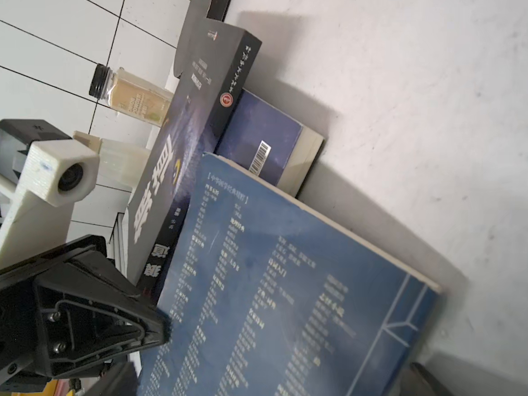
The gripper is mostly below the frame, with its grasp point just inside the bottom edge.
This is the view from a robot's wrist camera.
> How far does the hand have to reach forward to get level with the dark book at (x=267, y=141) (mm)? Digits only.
104
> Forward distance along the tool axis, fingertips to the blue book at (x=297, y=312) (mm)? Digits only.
27
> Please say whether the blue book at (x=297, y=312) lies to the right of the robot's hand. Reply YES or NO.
YES
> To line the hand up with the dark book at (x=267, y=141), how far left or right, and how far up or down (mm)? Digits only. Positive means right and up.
[-2, 42]
